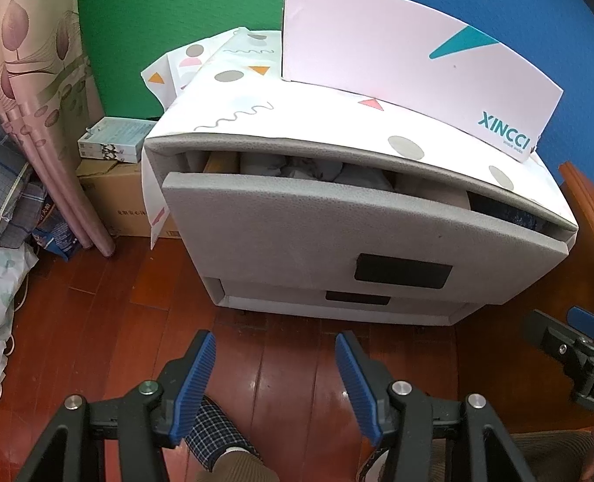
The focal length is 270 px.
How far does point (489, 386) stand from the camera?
390 millimetres

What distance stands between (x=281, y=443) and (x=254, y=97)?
0.551m

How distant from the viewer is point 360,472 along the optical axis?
0.365m

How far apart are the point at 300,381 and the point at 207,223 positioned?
40.8 centimetres

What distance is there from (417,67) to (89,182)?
626mm

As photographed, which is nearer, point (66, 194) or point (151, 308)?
point (66, 194)

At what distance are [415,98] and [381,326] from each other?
0.491m

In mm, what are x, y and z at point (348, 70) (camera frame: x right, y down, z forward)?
(51, -163, 216)

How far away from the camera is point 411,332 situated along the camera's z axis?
56.9 centimetres

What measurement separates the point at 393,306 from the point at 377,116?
11.97 inches

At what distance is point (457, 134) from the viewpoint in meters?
0.219

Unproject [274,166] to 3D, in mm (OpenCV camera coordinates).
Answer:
(-25, -86, 298)

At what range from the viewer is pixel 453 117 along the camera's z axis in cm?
21.8

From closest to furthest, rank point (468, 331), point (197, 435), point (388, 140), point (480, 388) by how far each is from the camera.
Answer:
point (388, 140), point (197, 435), point (480, 388), point (468, 331)

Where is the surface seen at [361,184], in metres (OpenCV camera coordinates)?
(0.076, -0.067, 0.307)

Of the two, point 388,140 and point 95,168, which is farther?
point 95,168

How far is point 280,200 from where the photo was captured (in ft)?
0.622

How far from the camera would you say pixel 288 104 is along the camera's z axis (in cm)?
20.7

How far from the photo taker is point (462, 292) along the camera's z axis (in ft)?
0.918

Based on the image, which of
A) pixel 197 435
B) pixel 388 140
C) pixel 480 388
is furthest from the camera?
pixel 480 388

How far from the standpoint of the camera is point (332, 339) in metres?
0.542

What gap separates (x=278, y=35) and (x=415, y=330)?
0.675 m

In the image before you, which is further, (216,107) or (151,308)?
(151,308)
